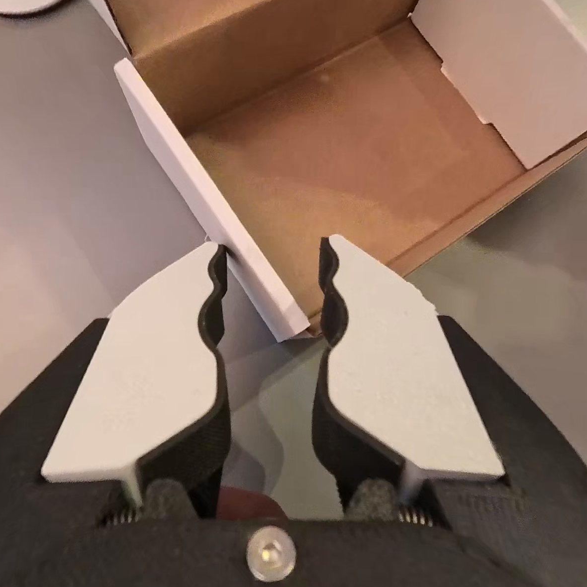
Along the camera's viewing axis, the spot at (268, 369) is 17 cm out.
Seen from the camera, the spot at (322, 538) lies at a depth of 5 cm.
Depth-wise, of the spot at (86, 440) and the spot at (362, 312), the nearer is the spot at (86, 440).
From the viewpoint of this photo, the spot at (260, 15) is 14 cm away.
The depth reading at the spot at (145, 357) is 8 cm.
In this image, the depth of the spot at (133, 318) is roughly 9 cm.
